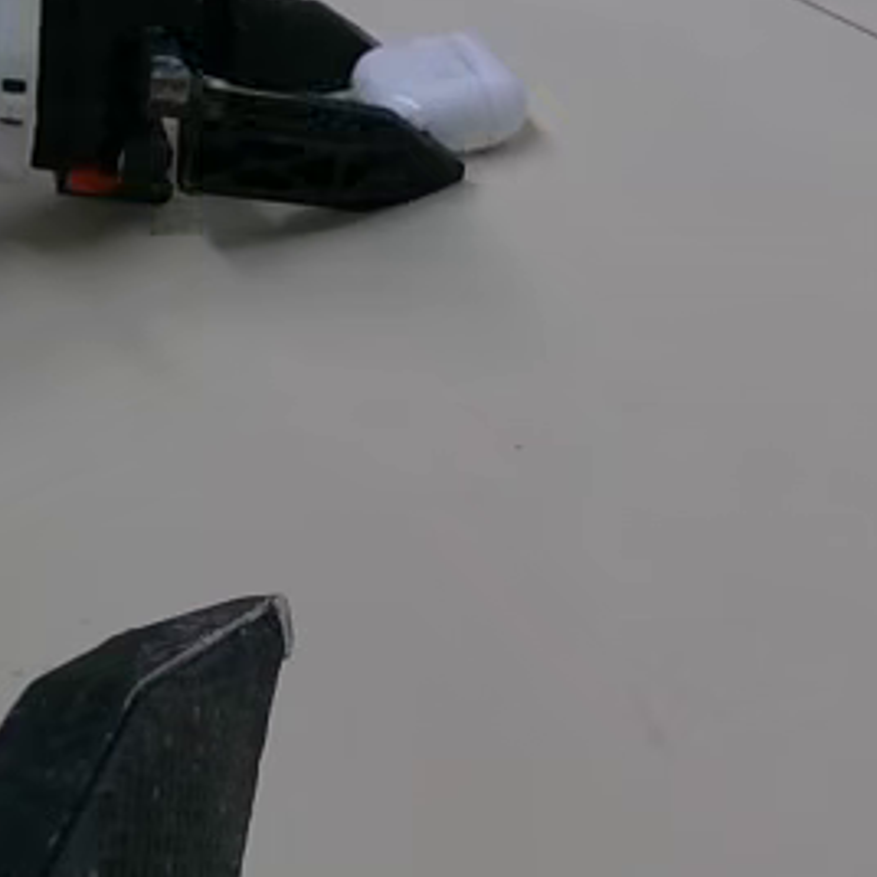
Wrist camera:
In the real world, how wide is the case, in mm?
Answer:
Around 48 mm, I'd say.
